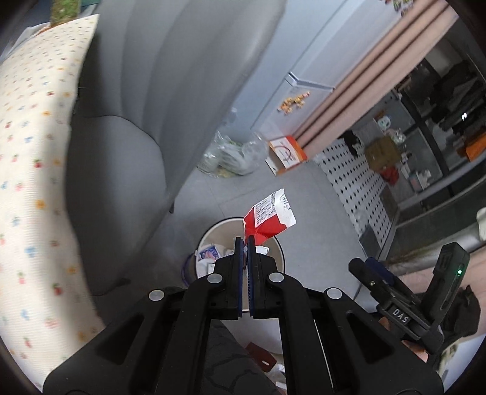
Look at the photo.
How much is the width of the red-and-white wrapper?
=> About 0.044 metres
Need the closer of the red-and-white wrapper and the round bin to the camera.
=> The red-and-white wrapper
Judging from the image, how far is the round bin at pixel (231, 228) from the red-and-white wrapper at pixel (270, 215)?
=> About 0.376 metres
